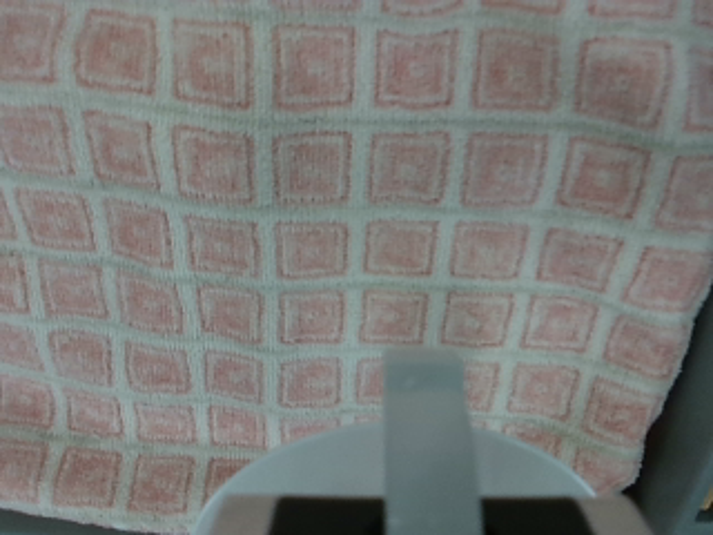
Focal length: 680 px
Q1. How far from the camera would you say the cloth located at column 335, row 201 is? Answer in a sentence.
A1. The scene depth at the cloth located at column 335, row 201 is 163 mm.

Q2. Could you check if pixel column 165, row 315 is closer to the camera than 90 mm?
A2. No.

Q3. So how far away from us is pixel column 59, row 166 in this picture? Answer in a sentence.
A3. Pixel column 59, row 166 appears at a camera distance of 165 mm.

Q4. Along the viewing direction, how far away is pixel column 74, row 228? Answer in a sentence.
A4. In camera coordinates, pixel column 74, row 228 has a depth of 176 mm.

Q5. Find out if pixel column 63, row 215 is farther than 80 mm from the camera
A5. Yes.

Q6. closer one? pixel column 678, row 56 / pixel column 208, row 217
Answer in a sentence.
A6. In the comparison between pixel column 678, row 56 and pixel column 208, row 217, the closer to the camera is pixel column 678, row 56.

